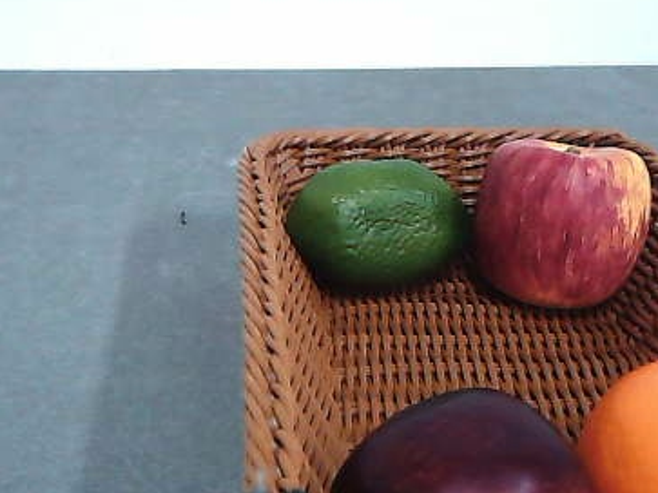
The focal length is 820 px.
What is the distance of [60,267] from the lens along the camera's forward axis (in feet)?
1.368

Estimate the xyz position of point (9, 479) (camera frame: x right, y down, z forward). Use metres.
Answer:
(-0.114, 0.083, 0.283)

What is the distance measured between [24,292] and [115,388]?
0.308 feet

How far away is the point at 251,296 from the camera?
0.278 meters

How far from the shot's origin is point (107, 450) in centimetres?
29.8

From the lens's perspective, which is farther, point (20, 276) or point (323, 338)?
point (20, 276)

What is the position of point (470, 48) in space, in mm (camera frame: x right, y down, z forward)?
(123, -173, 751)

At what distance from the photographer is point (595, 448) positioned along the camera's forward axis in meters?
0.232

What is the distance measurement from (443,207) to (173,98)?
35.2 cm

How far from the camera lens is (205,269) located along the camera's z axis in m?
0.421

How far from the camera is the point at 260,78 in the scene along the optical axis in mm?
716

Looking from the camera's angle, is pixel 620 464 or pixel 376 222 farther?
pixel 376 222

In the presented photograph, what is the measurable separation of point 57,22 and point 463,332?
492mm

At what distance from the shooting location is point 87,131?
58.9 cm

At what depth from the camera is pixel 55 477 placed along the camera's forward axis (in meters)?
0.285

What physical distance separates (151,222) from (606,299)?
0.247m

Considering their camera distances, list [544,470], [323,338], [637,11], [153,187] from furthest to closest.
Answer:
[637,11]
[153,187]
[323,338]
[544,470]

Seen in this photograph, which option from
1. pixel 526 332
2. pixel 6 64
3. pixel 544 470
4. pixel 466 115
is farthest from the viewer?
pixel 6 64

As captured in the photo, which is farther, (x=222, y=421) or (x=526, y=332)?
(x=526, y=332)

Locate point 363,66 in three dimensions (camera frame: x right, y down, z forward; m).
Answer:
(0.030, -0.158, 0.747)

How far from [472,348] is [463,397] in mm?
125

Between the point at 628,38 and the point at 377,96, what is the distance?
248 mm

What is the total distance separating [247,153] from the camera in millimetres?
390
